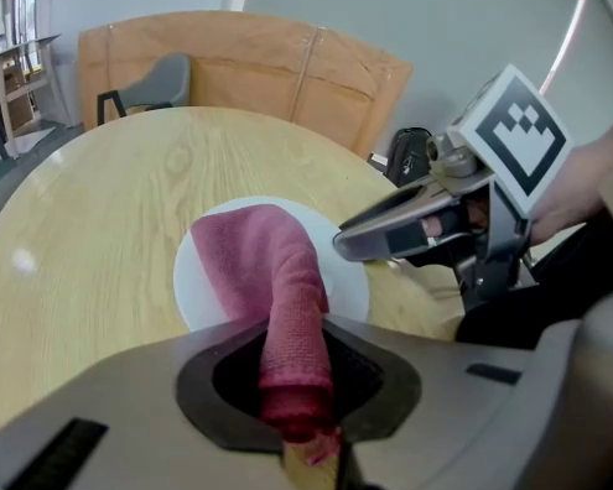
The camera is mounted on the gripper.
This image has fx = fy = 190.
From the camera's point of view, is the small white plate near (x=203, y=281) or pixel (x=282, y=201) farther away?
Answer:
Pixel (x=282, y=201).
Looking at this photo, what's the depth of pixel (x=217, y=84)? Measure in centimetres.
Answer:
About 61.9 centimetres.
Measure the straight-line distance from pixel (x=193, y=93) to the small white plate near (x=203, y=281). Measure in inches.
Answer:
About 41.6 inches.
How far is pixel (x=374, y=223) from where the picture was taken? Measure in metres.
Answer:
About 0.144 metres.
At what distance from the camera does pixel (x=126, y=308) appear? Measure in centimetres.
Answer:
About 9.4 centimetres.
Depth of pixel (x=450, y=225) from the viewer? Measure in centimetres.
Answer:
About 11.7 centimetres.
